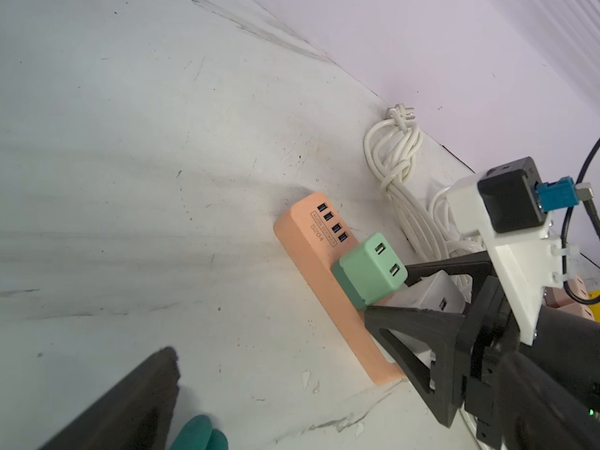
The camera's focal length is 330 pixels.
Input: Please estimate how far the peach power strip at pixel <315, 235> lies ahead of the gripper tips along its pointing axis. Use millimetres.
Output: around 169 millimetres
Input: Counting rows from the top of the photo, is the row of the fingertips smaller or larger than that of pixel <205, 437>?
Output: smaller
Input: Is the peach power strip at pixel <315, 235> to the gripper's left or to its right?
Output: left
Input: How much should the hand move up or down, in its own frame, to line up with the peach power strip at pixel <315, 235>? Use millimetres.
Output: down by 74 millimetres
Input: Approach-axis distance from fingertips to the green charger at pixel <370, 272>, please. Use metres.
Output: around 0.127 metres
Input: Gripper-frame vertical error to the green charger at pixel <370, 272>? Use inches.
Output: down by 2.9 inches
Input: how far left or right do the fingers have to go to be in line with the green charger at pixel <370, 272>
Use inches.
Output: right by 0.8 inches
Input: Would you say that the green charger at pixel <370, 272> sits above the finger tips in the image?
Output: yes
